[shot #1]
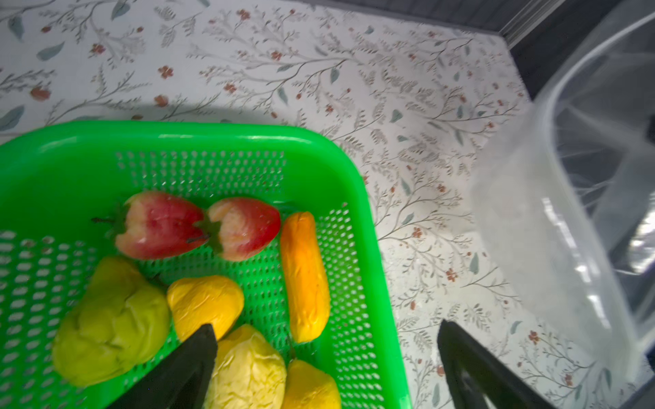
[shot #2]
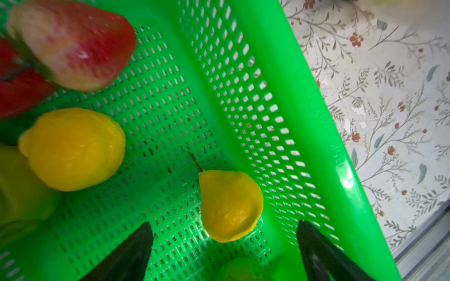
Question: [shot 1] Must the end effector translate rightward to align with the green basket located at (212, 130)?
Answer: no

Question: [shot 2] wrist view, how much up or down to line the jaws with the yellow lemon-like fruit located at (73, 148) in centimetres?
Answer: up by 3.9 centimeters

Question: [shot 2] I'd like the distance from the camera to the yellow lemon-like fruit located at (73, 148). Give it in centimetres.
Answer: 10.0 centimeters

